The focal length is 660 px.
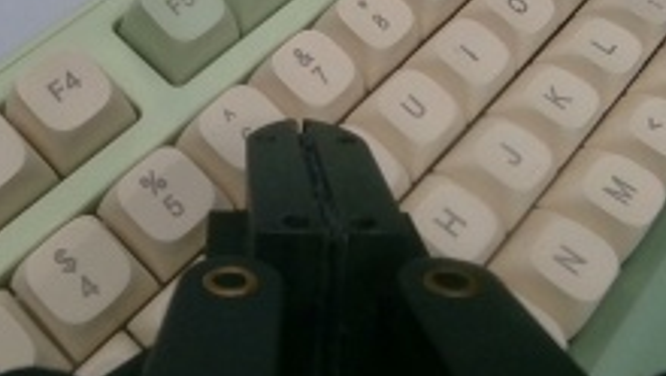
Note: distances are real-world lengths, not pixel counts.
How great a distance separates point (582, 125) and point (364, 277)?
0.079m

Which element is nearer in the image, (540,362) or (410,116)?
(540,362)

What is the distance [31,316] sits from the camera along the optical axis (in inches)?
3.89

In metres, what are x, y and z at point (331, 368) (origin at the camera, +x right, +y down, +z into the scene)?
(-0.001, 0.020, 0.077)

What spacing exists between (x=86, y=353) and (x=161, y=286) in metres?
0.016

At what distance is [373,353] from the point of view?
0.077 meters

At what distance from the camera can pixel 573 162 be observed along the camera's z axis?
138 mm

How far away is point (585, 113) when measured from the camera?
0.138m

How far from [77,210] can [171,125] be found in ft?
0.079

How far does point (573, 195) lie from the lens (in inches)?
5.13

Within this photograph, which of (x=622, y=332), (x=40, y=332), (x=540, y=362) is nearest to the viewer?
(x=540, y=362)

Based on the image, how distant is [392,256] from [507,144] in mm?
63

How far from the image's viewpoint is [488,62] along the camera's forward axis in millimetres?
139

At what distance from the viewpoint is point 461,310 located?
6.7 cm

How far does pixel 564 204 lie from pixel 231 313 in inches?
3.32

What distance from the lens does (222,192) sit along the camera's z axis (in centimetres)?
11.4

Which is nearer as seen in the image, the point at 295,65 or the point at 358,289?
the point at 358,289

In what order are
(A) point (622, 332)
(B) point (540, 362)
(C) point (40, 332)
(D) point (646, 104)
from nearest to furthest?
1. (B) point (540, 362)
2. (C) point (40, 332)
3. (A) point (622, 332)
4. (D) point (646, 104)

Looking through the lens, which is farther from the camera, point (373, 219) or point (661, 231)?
point (661, 231)

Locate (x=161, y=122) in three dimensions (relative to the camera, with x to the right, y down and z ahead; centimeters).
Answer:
(-3.3, -1.2, 12.1)

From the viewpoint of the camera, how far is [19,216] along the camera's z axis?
0.352ft

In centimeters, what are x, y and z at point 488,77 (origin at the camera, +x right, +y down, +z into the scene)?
(3.1, -2.2, 13.7)

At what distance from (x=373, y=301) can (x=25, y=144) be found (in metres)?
0.067
